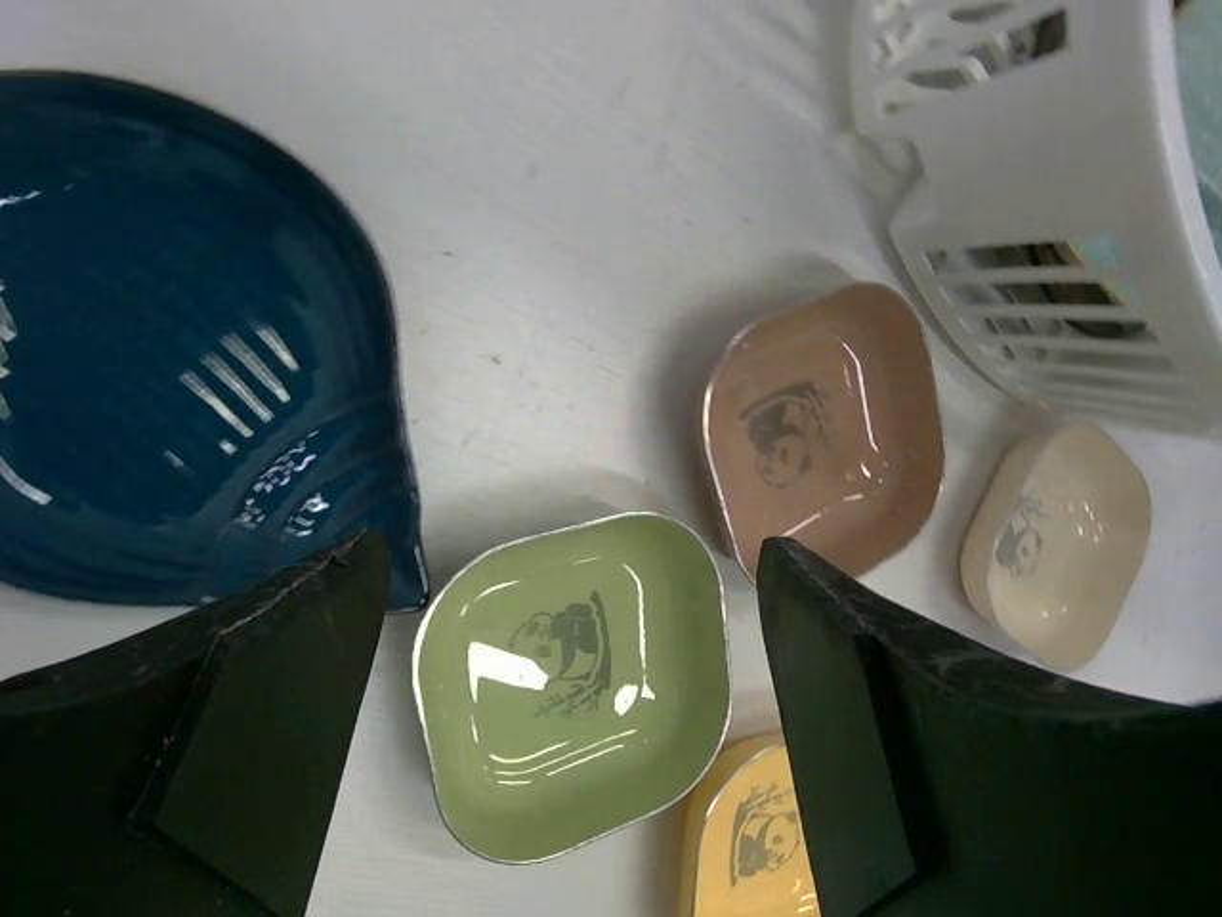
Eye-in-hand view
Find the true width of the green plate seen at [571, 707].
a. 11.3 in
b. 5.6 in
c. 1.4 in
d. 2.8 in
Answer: b
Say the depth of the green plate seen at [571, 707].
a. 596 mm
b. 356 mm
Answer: b
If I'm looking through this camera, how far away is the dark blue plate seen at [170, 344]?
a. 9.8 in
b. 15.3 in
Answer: a
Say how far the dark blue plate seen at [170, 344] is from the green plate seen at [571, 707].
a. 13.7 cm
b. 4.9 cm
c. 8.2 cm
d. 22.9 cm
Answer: d
